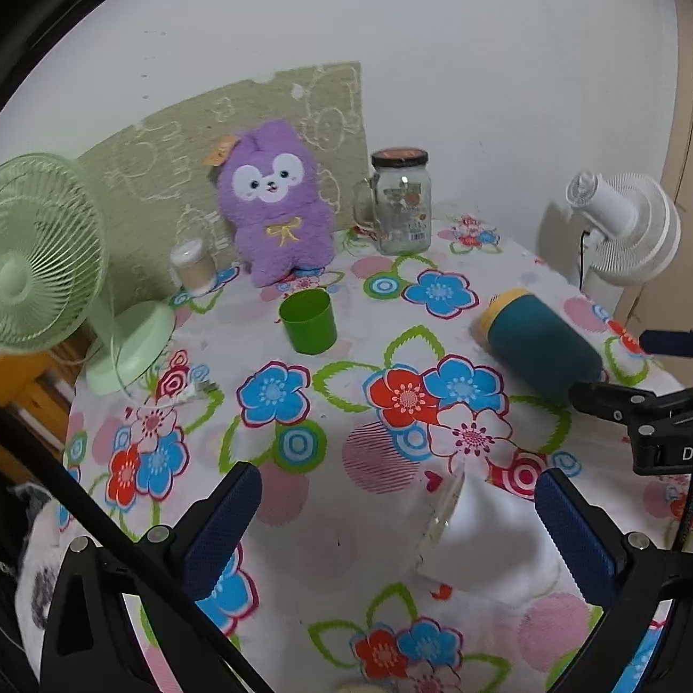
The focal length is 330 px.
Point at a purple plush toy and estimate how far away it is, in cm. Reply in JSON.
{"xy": [275, 208], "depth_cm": 34.8}
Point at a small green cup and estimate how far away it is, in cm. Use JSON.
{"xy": [311, 330], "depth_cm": 30.0}
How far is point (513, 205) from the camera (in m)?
0.634
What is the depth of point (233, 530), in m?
0.085
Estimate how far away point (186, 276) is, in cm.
38.6
